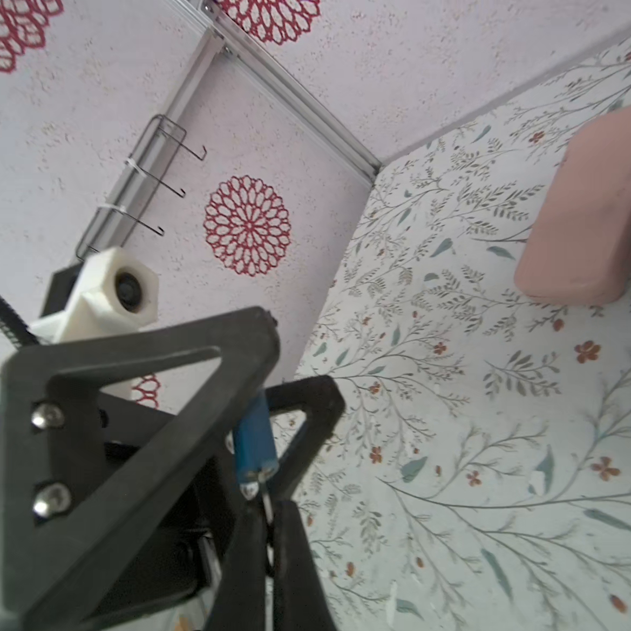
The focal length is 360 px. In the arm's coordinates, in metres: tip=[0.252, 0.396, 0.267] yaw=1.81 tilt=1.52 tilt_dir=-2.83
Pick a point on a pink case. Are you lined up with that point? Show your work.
Pink case: pixel (603, 196)
Going straight down, the gripper lands at: (267, 522)
Offset right in the image ≈ 0.163 m
Offset up in the image ≈ 0.227 m
Image right, in the arm's axes = (cos(yaw), sin(yaw)) = (cos(1.81), sin(1.81)) = (-0.237, 0.972)
Image up, in the arm's axes = (-sin(yaw), cos(yaw)) = (-0.972, -0.237)
Move = offset right × image right + offset up × image up = 0.163 × (-0.237, 0.972) + 0.227 × (-0.972, -0.237) = (-0.259, 0.105) m
Target = tip + move = (0.252, 0.396) + (-0.259, 0.105) = (-0.007, 0.501) m
Length of the move = √((-0.259)² + 0.105²) = 0.279 m
Lined up (within 0.02 m)? 0.279 ≥ 0.02, so no
